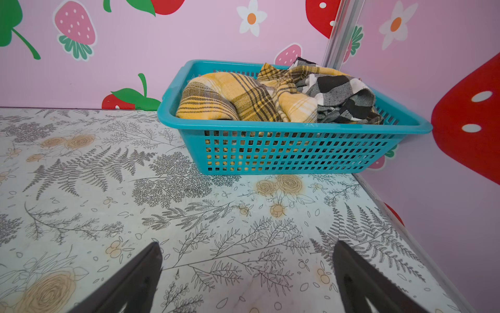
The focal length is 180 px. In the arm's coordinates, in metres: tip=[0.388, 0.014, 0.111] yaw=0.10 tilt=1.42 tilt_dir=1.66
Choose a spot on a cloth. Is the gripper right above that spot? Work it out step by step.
Cloth: at (221, 95)
Spot straight below the gripper: below the image
Error right in the image ≈ -0.036 m
Error up in the image ≈ 0.201 m
Image right, in the arm's axes = (cos(yaw), sin(yaw)) = (cos(0.10), sin(0.10)) = (0.995, 0.100)
Image up, in the arm's axes = (-sin(yaw), cos(yaw)) = (-0.100, 0.995)
Move = error right × image right + error up × image up = -0.036 × (0.995, 0.100) + 0.201 × (-0.100, 0.995) = (-0.056, 0.196) m
Goal = tip + move = (0.388, 0.014) + (-0.056, 0.196) = (0.332, 0.210) m
Distance to move = √((-0.056)² + 0.196²) = 0.204 m
Lined up (within 0.02 m)? 0.204 ≥ 0.02, so no
